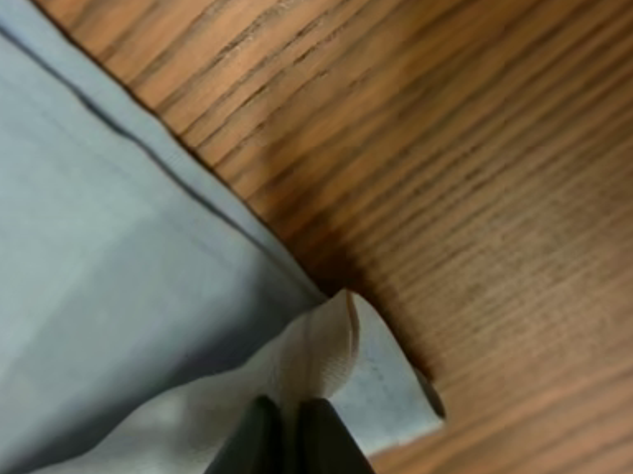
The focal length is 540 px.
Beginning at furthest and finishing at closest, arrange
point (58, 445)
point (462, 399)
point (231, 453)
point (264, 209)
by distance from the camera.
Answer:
point (58, 445), point (462, 399), point (264, 209), point (231, 453)

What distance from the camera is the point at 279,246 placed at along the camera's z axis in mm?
141

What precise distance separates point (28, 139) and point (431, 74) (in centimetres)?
10.0

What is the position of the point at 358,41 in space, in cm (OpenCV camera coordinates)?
(0.9, -4.3, 11.7)

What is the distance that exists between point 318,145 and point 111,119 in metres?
0.052

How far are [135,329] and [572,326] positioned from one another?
0.401 feet

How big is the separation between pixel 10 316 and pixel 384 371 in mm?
113

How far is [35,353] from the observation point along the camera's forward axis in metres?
0.164

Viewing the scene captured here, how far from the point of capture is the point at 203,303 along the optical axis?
0.495 ft

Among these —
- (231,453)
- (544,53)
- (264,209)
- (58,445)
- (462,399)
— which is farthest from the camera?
(58,445)

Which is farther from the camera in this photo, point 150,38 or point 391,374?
point 391,374

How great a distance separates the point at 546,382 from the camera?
154mm

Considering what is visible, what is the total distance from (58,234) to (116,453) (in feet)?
0.262

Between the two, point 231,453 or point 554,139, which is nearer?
point 231,453

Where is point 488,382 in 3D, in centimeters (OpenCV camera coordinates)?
(4.9, 4.2, 15.6)

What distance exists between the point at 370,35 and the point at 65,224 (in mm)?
94

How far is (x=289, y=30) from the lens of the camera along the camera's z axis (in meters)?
0.117

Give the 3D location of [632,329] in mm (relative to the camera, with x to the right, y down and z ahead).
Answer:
(83, 24, 144)

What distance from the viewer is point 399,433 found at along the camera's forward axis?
15.3 centimetres

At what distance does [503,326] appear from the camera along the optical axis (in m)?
0.147

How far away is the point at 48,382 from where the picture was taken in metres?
0.169

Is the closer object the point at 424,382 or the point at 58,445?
the point at 424,382

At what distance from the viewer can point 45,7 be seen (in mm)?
118
